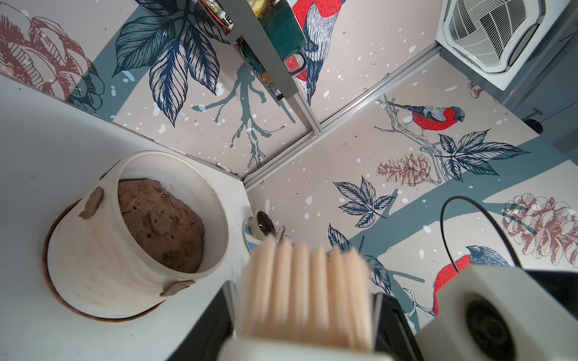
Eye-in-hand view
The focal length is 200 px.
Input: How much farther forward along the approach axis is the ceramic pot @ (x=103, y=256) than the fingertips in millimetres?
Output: 106 mm
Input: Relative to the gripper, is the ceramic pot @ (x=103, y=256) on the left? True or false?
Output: true
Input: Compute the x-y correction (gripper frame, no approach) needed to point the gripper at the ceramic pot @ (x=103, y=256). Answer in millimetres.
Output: left 209 mm and down 93 mm
